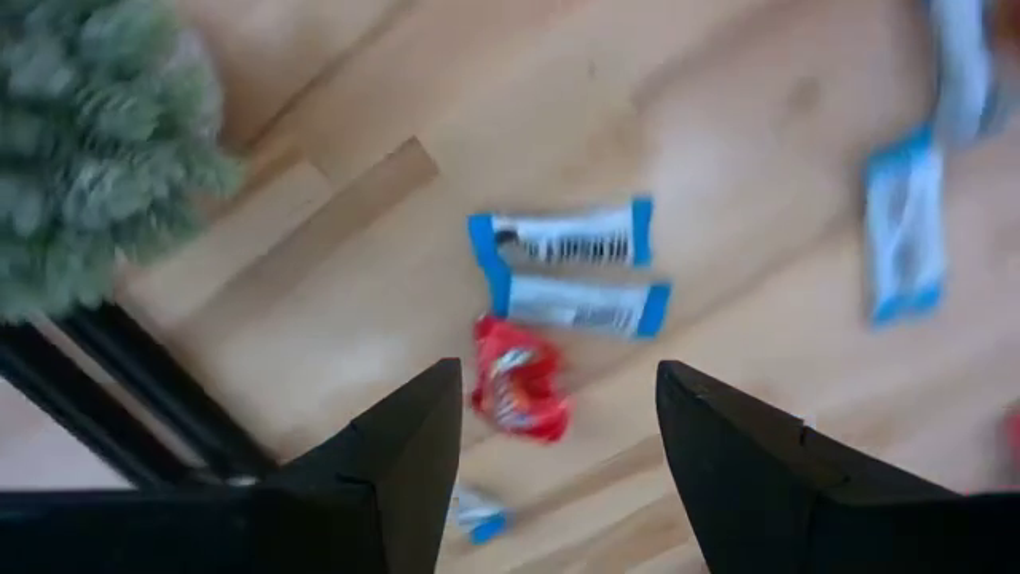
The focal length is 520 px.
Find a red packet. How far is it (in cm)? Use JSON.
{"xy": [518, 401], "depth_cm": 28.2}
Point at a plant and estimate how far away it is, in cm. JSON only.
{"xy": [112, 157], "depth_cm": 16.5}
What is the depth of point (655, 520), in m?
0.335
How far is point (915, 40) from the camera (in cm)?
22.9
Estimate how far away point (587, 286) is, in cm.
27.2
